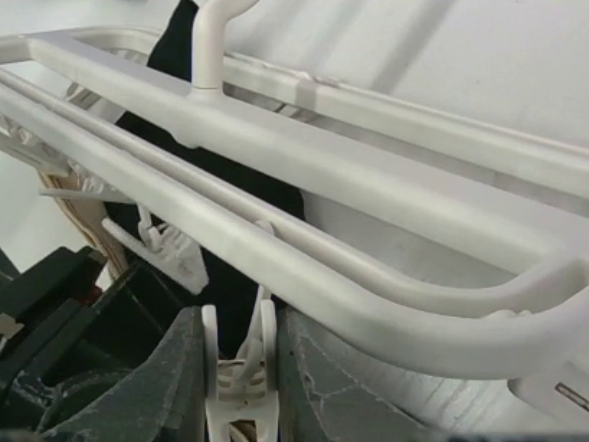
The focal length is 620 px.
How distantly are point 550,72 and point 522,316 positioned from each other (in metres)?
0.17

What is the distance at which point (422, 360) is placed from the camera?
0.12 m

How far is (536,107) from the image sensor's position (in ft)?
0.89

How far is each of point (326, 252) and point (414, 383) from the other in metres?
0.13

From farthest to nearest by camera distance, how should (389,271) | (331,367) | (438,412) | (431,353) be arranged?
(438,412), (389,271), (431,353), (331,367)

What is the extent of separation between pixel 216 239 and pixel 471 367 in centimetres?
7.0

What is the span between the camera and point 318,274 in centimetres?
13.9

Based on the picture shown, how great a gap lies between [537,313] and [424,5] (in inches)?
8.42

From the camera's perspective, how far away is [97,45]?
1.265ft

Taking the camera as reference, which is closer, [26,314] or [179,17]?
[26,314]

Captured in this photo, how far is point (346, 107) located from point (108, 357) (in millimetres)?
153

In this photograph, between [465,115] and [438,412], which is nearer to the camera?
[438,412]

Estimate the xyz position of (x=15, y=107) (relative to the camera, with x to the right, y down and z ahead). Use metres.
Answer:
(-0.112, -0.046, 0.244)

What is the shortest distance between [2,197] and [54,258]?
0.27 m

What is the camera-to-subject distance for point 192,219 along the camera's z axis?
168mm

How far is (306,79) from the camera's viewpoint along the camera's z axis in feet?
0.97

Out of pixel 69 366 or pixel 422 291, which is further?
pixel 69 366

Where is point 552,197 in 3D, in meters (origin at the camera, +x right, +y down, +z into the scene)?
(0.101, -0.009, 0.253)

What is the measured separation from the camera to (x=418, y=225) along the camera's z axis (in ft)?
0.61

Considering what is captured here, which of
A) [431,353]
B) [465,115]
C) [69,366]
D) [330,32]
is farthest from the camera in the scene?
[330,32]

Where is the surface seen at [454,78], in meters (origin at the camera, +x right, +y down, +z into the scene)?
(0.073, -0.065, 0.294)

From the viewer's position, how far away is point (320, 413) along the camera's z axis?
83mm

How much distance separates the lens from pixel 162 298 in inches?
9.08
